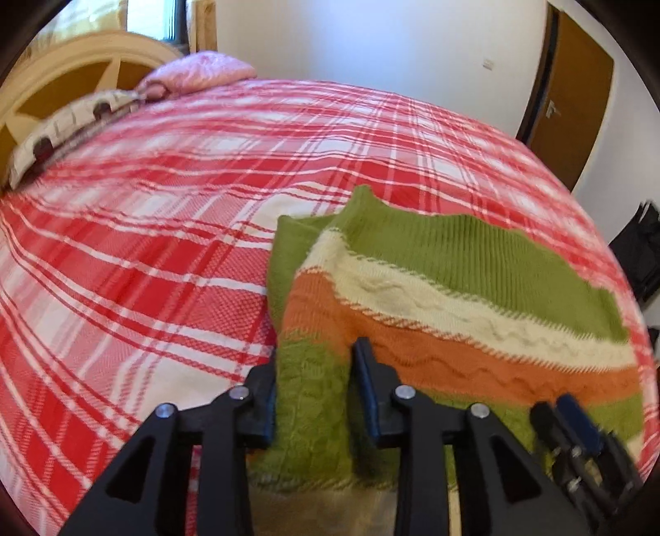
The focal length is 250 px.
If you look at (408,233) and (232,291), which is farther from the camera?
(408,233)

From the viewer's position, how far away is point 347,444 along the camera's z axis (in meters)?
0.083

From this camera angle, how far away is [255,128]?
0.371m

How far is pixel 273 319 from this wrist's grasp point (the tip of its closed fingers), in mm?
31

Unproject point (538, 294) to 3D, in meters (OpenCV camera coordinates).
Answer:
(0.177, 0.011, 0.151)

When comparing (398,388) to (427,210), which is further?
(427,210)

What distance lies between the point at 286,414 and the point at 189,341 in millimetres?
84

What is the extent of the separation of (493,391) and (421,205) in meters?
0.186

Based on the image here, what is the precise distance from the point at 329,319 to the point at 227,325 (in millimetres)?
67

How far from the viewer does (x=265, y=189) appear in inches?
9.36

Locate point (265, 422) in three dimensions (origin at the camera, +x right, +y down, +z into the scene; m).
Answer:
(-0.018, 0.044, 0.068)

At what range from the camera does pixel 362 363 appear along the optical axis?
0.094 meters

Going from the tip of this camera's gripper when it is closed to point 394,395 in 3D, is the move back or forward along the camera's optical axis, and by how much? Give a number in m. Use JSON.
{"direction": "back", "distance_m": 0.057}

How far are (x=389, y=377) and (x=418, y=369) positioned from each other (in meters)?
0.036

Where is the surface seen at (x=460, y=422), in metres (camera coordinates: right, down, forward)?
(0.044, 0.046, 0.063)

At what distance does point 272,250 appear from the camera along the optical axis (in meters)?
0.167

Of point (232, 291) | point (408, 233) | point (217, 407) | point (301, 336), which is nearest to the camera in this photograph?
point (217, 407)

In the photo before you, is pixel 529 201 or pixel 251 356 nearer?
pixel 251 356

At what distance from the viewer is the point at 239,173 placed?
0.263 meters

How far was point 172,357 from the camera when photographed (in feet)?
0.396

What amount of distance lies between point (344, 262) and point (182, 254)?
0.419 ft

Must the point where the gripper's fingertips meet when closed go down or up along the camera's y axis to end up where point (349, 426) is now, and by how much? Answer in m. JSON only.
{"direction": "down", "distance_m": 0.025}

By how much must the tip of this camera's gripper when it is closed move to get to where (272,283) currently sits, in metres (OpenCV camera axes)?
(-0.030, -0.033, 0.018)

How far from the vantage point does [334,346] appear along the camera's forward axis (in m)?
0.100

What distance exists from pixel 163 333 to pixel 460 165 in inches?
16.73

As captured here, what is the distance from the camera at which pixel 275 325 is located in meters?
0.133

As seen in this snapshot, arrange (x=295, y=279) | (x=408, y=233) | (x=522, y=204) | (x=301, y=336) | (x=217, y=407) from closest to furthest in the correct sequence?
(x=217, y=407) < (x=301, y=336) < (x=295, y=279) < (x=408, y=233) < (x=522, y=204)
